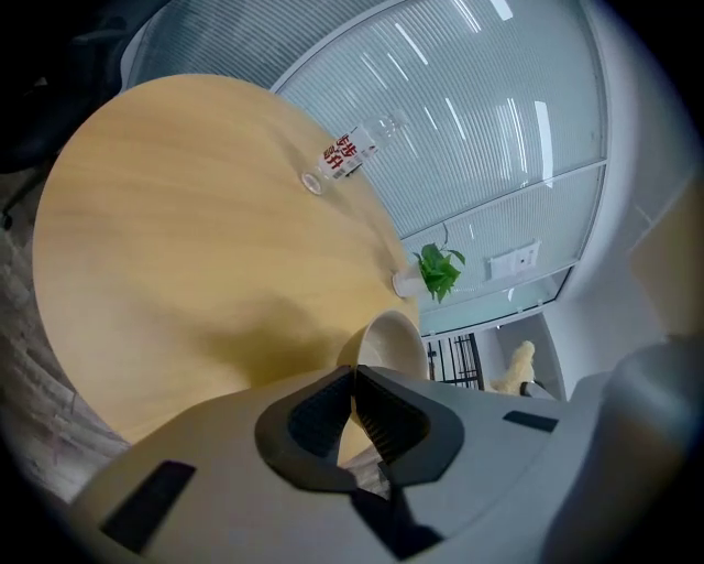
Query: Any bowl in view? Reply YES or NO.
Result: YES
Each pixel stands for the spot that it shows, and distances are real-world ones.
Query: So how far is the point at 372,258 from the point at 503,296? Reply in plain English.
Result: It comes to 67.5 in.
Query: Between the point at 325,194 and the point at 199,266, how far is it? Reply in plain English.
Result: It comes to 12.1 in.
